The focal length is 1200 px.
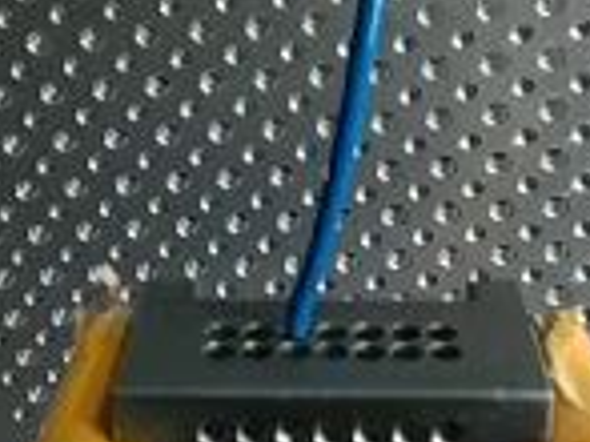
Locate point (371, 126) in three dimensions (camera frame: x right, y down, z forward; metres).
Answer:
(0.028, -0.034, 0.435)

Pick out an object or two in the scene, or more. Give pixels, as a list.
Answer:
- connector (327,367)

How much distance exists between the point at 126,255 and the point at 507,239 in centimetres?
14.9

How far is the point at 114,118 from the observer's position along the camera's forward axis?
0.45m

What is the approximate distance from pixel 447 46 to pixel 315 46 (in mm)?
46

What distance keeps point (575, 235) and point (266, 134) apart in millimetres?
121

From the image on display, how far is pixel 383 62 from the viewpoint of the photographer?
426 millimetres

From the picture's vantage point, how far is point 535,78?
418 millimetres

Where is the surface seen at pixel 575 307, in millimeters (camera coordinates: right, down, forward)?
(109, 33, 467)

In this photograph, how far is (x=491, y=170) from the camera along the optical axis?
440 mm

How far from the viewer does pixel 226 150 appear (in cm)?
44.7

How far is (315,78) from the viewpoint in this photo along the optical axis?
0.43 meters

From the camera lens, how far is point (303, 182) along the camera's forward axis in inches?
17.74

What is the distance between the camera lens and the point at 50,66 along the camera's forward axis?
0.44 m

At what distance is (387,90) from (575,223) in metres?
0.09
